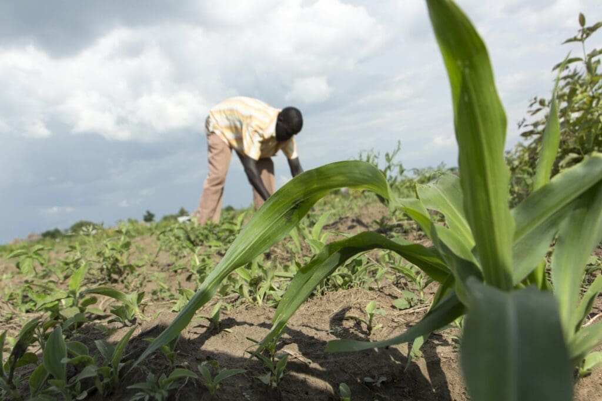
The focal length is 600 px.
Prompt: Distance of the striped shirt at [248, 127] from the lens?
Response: 14.6 ft

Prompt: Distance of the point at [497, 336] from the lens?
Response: 4.3 ft

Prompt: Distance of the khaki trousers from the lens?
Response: 15.4 ft

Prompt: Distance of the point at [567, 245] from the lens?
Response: 5.2 ft

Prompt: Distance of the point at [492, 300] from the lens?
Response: 4.3 ft

